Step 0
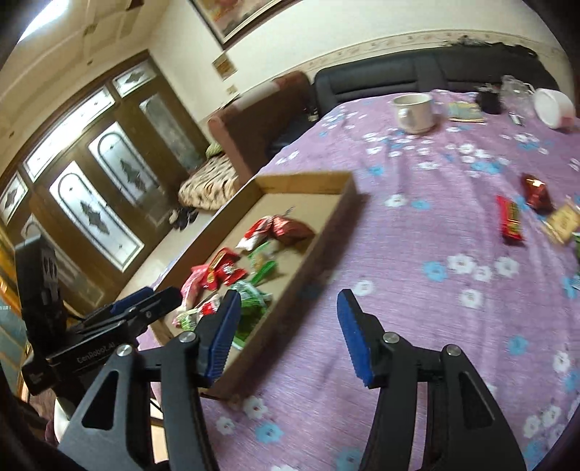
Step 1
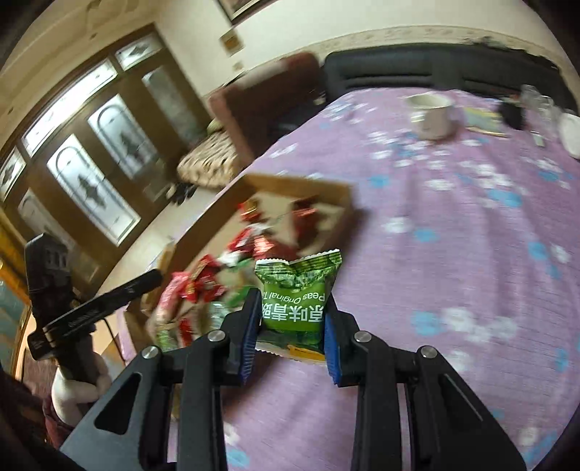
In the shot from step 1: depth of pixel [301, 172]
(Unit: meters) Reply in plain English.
Pixel [301, 172] sits about 0.352 metres away.
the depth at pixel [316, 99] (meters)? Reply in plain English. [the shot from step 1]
Close to 1.369 metres.
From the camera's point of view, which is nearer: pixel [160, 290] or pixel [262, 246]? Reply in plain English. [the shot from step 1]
The nearer one is pixel [262, 246].
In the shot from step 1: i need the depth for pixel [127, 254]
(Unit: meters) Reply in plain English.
It's about 2.403 metres away.
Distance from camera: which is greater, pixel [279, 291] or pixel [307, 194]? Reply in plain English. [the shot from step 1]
Probably pixel [307, 194].
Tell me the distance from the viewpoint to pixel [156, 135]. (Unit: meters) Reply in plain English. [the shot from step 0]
Depth: 2.442 metres.
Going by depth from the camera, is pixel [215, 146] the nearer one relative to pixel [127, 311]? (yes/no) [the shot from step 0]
no
